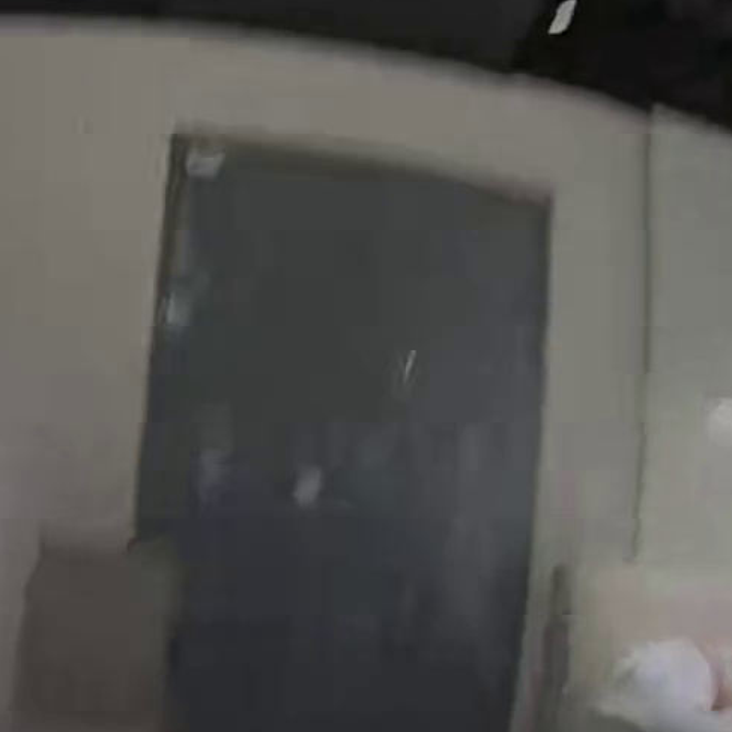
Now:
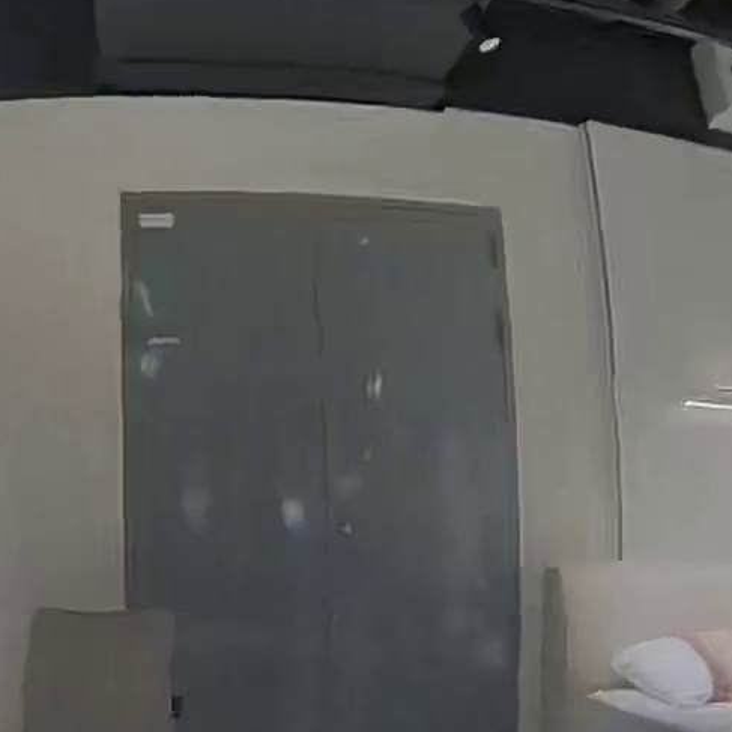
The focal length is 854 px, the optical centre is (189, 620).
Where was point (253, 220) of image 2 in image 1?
[302, 174]
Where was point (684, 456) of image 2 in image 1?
[709, 464]
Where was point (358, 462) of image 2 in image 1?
[382, 428]
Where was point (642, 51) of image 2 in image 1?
[715, 48]
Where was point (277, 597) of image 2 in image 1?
[286, 555]
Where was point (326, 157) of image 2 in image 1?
[384, 120]
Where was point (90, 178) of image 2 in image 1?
[143, 109]
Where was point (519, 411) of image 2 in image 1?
[550, 396]
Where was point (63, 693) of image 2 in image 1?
[60, 624]
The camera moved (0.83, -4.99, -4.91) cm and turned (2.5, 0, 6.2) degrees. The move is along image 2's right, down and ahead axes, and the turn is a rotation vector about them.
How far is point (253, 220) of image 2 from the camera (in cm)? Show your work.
Same point in image 1: (302, 174)
Lens distortion: too large to triangulate
Depth ≈ 293.2 cm
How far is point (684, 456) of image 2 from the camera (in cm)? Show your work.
Same point in image 1: (709, 464)
Lens distortion: too large to triangulate
Depth ≈ 302.2 cm
